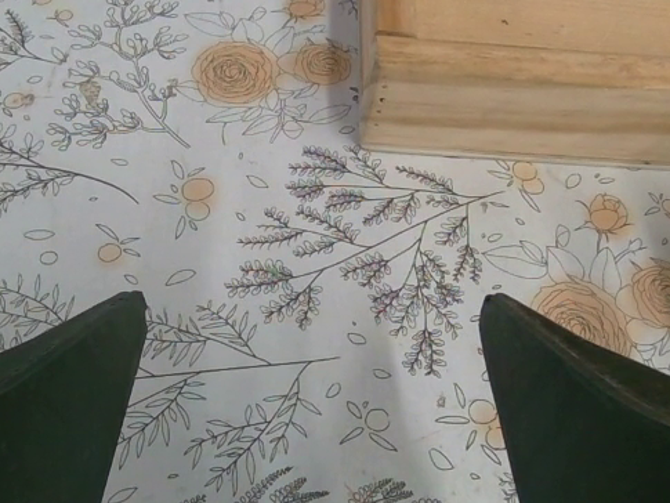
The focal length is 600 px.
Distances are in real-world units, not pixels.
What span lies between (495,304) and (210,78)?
181 millimetres

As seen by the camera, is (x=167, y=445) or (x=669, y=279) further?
(x=669, y=279)

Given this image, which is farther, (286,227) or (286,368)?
(286,227)

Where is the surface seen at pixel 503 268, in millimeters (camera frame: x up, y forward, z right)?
(-7, 234, 66)

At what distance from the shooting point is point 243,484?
0.190m

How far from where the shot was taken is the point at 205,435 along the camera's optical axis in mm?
196

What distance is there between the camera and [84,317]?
0.123m

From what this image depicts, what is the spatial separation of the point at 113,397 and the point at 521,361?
3.41 inches

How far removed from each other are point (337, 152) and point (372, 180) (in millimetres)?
20

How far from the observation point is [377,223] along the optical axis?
0.783ft

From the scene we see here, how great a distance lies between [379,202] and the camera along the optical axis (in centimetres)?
24.4

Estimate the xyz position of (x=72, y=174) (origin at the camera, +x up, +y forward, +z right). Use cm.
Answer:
(3.1, 23.7, -10.7)

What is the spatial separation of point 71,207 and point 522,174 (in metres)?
0.187

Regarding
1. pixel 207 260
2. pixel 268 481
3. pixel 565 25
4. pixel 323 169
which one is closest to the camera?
pixel 268 481

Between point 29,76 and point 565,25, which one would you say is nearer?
point 29,76

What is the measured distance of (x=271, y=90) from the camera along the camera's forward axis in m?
0.266

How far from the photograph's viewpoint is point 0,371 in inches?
3.69

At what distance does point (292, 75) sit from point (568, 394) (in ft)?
0.687

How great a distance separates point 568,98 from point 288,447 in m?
0.161

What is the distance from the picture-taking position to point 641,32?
296 mm

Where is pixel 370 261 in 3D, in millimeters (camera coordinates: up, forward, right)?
(-4, 231, 14)

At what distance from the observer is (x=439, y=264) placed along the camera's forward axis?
232 millimetres

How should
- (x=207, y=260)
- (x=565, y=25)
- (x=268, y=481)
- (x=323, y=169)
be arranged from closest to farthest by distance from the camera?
(x=268, y=481) → (x=207, y=260) → (x=323, y=169) → (x=565, y=25)
